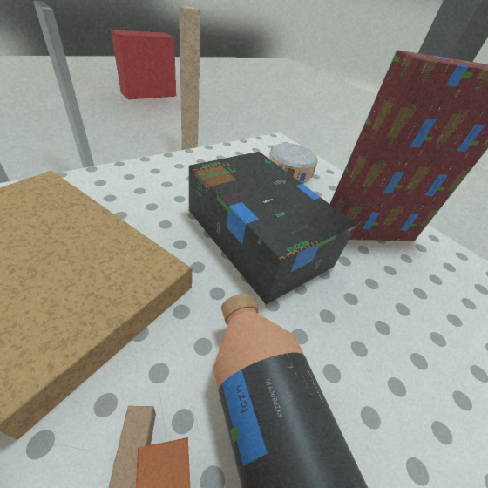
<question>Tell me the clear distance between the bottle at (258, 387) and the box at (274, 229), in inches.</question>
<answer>1.1</answer>
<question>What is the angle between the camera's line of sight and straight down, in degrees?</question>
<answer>46</answer>
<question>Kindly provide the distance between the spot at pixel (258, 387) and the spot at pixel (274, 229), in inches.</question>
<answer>5.6</answer>
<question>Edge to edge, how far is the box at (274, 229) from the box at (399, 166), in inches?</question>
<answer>1.4</answer>
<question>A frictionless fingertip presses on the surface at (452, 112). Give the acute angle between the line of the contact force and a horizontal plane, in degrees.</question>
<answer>0</answer>
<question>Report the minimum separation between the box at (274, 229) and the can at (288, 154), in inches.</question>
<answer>2.7</answer>
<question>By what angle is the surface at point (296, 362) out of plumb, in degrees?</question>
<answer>62</answer>
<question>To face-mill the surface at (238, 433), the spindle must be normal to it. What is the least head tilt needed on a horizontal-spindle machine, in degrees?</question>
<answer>23</answer>
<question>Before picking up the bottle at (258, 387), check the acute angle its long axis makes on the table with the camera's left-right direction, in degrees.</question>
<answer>71</answer>
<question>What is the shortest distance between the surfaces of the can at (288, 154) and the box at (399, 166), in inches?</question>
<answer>4.0</answer>
